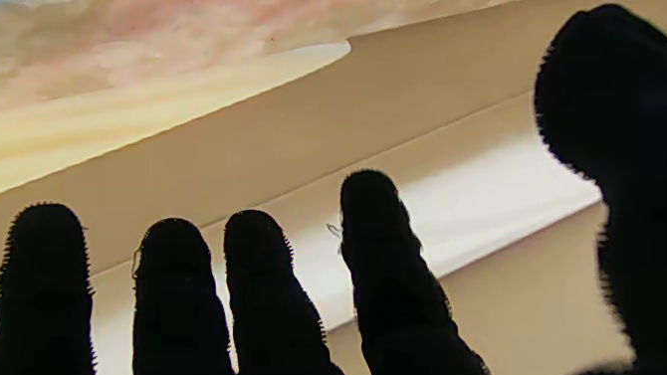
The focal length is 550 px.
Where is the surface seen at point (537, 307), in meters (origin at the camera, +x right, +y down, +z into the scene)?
(0.119, 0.070, 0.336)

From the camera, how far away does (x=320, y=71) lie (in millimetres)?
343

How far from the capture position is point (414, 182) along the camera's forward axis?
32.5 centimetres

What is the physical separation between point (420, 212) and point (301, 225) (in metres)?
0.070

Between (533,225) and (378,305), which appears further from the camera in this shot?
(533,225)

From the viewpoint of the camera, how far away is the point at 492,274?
1.106 ft

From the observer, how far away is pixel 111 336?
26.9 cm

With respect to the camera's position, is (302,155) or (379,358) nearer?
(379,358)

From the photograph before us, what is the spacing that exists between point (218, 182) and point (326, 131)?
0.072 meters

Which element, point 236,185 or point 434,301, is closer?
point 434,301

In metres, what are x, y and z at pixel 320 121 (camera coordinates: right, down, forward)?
(-0.009, -0.040, 0.331)

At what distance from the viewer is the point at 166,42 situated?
26.9 cm

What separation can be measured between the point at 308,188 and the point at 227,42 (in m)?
0.094

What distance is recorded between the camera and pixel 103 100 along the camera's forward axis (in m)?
0.303

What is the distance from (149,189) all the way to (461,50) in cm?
21.7

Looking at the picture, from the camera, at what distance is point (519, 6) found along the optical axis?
37.4cm

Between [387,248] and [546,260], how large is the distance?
0.256 m

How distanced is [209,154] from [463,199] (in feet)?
0.497

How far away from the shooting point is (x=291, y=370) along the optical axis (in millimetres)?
104

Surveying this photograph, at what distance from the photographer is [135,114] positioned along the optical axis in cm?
31.5

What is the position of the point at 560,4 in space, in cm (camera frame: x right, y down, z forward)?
(15.6, -12.7, 37.9)
